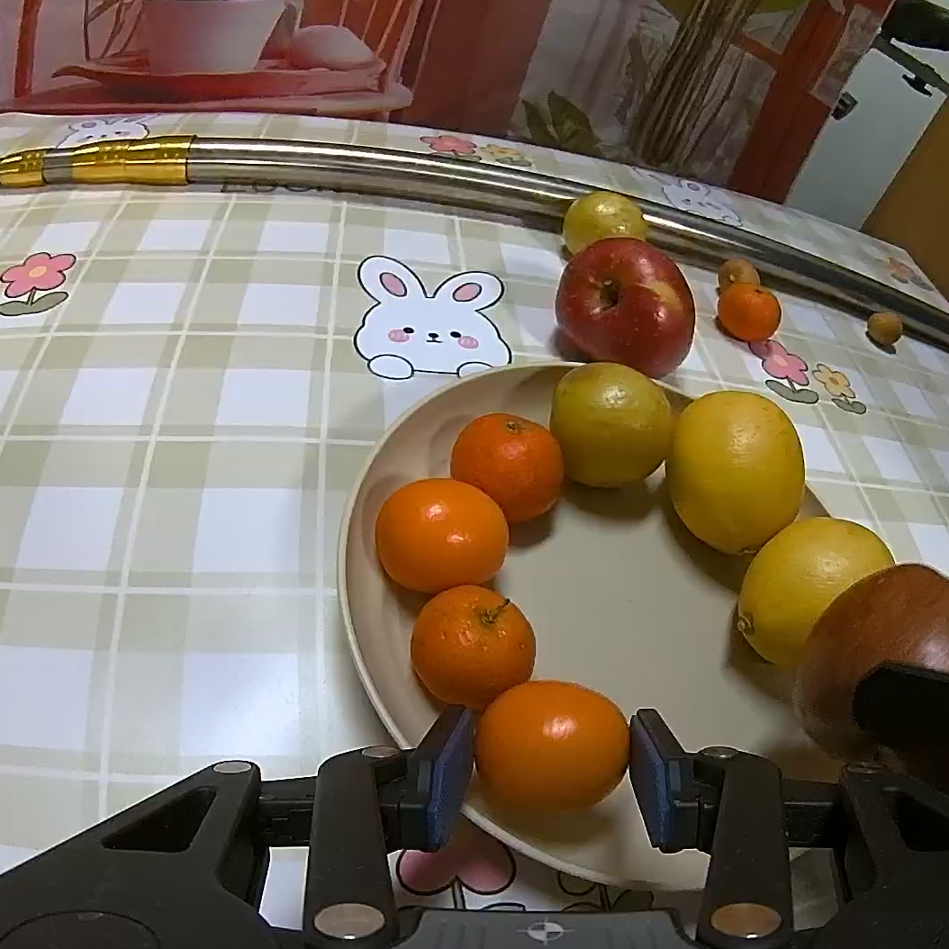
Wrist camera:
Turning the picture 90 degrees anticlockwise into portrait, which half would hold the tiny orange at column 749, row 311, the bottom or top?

top

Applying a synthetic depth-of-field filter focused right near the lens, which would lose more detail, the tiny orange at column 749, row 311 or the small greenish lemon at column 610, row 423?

the tiny orange

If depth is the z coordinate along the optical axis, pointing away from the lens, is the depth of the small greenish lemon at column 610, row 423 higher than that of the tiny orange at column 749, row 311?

no

